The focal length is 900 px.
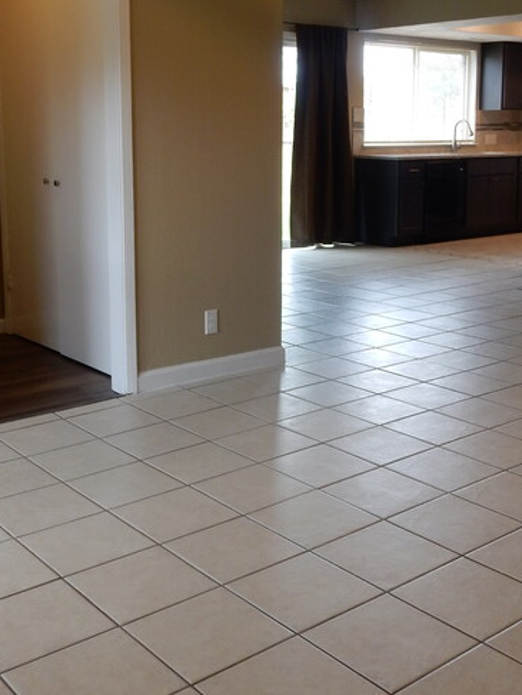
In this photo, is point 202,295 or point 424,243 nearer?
point 202,295

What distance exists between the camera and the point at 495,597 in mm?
2502

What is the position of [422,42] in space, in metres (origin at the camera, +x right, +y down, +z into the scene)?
(1.78, -3.36, 9.60)

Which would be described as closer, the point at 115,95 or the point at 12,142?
the point at 115,95

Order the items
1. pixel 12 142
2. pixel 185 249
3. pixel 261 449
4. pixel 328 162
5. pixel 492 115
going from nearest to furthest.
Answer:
pixel 261 449 < pixel 185 249 < pixel 12 142 < pixel 328 162 < pixel 492 115

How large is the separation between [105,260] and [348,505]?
1895mm

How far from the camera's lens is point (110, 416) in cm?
397

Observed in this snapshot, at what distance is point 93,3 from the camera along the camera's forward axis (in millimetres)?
4042

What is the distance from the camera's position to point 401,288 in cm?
699

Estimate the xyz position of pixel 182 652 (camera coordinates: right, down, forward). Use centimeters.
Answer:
(-19, 74, 227)

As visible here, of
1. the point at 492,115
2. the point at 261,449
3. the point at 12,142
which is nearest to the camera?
the point at 261,449

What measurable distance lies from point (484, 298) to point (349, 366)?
7.16 feet

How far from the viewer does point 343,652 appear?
226cm

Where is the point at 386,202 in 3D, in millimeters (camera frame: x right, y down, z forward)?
(1277, -1475, 8993)

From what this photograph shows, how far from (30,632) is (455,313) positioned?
168 inches

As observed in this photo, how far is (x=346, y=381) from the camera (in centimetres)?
452

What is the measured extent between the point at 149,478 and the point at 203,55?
2.03m

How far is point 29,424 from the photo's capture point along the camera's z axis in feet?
12.7

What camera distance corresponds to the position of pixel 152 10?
155 inches

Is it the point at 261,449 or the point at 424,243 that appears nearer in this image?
the point at 261,449

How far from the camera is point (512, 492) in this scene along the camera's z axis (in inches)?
124

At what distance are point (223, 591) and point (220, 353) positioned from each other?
2.12 meters

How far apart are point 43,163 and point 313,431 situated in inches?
85.0
